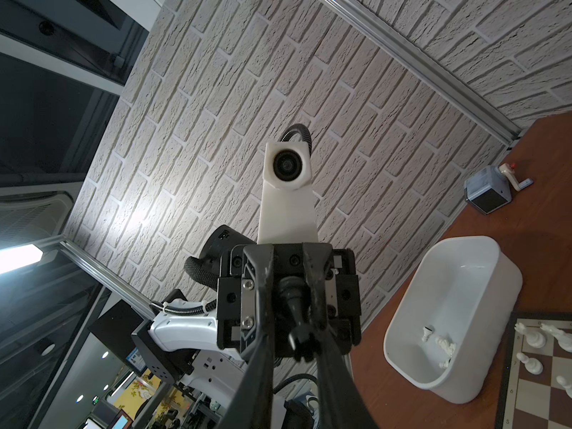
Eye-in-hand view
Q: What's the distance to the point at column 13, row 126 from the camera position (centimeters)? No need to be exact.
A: around 193 cm
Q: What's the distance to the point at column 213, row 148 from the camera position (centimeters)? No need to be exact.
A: around 71 cm
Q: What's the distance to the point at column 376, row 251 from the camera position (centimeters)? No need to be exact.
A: around 71 cm
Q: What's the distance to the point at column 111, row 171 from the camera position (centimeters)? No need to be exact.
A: around 76 cm
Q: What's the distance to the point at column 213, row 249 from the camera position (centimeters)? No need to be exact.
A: around 26 cm
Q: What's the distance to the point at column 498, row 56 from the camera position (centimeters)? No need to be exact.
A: around 47 cm
